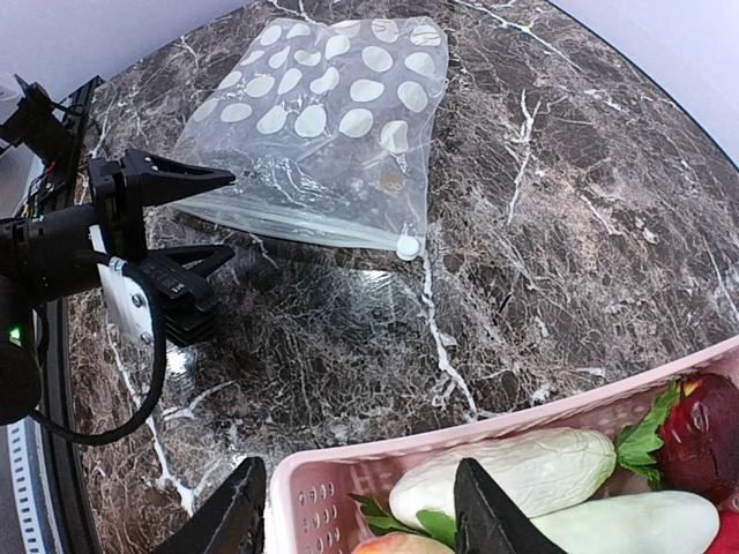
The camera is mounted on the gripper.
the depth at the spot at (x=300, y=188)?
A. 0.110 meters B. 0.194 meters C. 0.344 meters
C
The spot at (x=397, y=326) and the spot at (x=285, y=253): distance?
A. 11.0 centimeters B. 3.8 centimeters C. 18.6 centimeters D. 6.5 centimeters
A
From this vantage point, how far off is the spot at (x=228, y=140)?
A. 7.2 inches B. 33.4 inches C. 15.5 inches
C
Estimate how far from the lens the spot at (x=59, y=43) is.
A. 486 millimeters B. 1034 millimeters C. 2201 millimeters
A
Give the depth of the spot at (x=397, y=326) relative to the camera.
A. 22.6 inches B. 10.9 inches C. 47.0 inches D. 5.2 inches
B
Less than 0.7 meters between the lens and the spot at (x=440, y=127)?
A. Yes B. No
A
